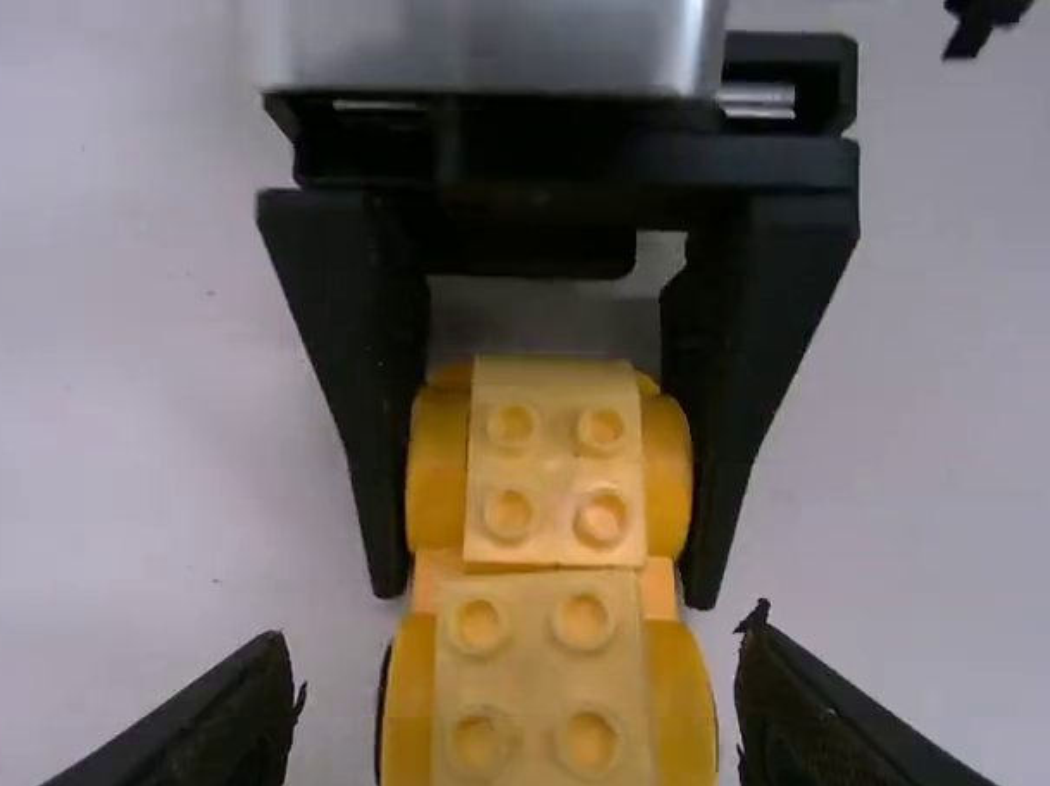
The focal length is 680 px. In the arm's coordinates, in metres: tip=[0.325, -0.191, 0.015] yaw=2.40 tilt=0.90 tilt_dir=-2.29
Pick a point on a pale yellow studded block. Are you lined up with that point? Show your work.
Pale yellow studded block: at (545, 742)
Where the gripper would land, going straight down: (517, 671)
Offset right in the picture ≈ 0.004 m
Offset up in the picture ≈ -0.010 m
Picture right, in the arm's axes = (cos(yaw), sin(yaw)) = (cos(2.40), sin(2.40)) = (-0.737, 0.675)
Picture up, in the arm's axes = (-sin(yaw), cos(yaw)) = (-0.675, -0.737)
Move = offset right × picture right + offset up × picture up = 0.004 × (-0.737, 0.675) + (-0.010) × (-0.675, -0.737) = (0.004, 0.010) m
Goal = tip + move = (0.325, -0.191) + (0.004, 0.010) = (0.329, -0.181) m
Length of the move = √(0.004² + 0.010²) = 0.011 m
Lined up (within 0.02 m)? 0.011 < 0.02, so yes
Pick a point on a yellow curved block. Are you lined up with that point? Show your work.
Yellow curved block: at (407, 702)
Where the gripper would land, going straight down: (517, 671)
Offset right in the picture ≈ -0.019 m
Offset up in the picture ≈ -0.004 m
Picture right, in the arm's axes = (cos(yaw), sin(yaw)) = (cos(2.40), sin(2.40)) = (-0.737, 0.675)
Picture up, in the arm's axes = (-sin(yaw), cos(yaw)) = (-0.675, -0.737)
Move = offset right × picture right + offset up × picture up = -0.019 × (-0.737, 0.675) + (-0.004) × (-0.675, -0.737) = (0.017, -0.010) m
Goal = tip + move = (0.325, -0.191) + (0.017, -0.010) = (0.342, -0.201) m
Length of the move = √(0.017² + (-0.010)²) = 0.01972 m
Lined up (within 0.02 m)? 0.01972 < 0.02, so yes
